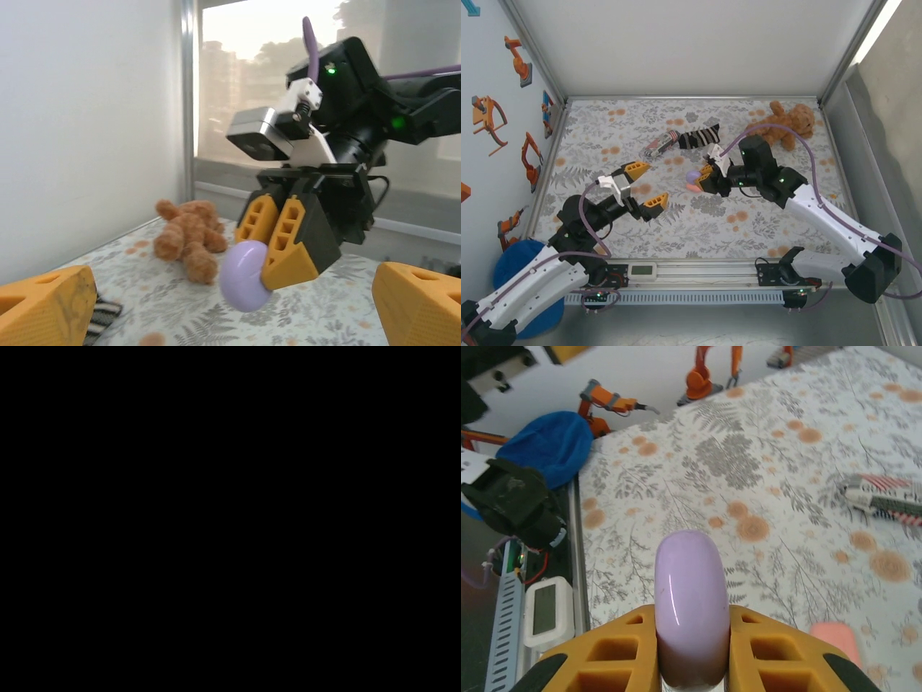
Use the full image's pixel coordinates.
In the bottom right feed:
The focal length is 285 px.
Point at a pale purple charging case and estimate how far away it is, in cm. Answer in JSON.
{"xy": [688, 606], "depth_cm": 7.1}
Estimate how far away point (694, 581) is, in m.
0.074
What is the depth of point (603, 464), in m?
0.573
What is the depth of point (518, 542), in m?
0.478
